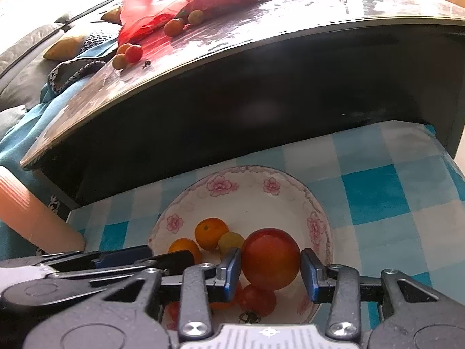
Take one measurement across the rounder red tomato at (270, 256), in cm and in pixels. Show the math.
True size ~ 3.7 cm
Edge pixels: (270, 228), (270, 290)
Apparent size = 290 - 228 = 62 px
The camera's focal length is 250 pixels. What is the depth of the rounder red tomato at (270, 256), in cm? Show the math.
Depth = focal length * true size / apparent size = 250 * 3.7 / 62 = 14.9 cm
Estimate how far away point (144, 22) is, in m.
0.483
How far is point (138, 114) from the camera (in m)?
0.227
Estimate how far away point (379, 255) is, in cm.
19.3
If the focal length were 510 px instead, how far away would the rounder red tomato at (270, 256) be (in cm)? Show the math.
Depth = focal length * true size / apparent size = 510 * 3.7 / 62 = 30.4 cm
